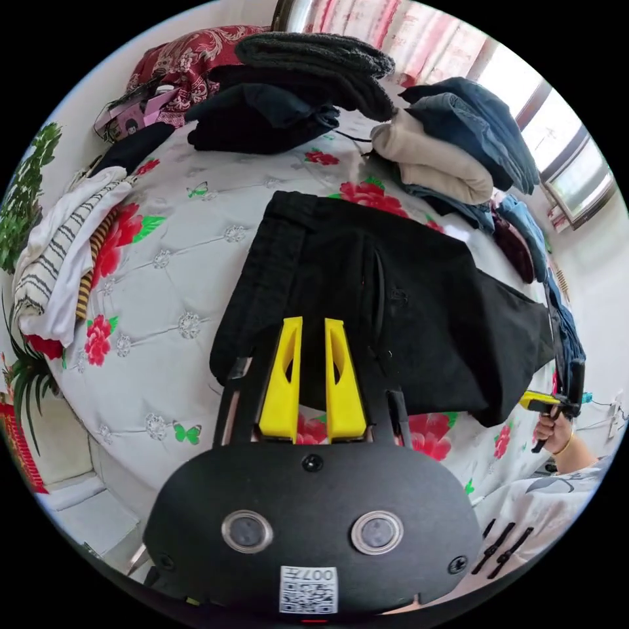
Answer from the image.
Prompt: The surface at (355, 198) to the surface at (413, 424), how far in metres?
Response: 0.339 metres.

Prompt: What is the distance between the camera and the surface at (249, 217) in metres?
Response: 0.217 metres.

Prompt: Which is nearer to the camera, would you say: the surface at (355, 198) or the surface at (249, 428)?
Response: The surface at (249, 428).

Prompt: Give me the direct distance from the surface at (173, 280) to the surface at (249, 428). In metres, please.
Response: 0.204 metres.

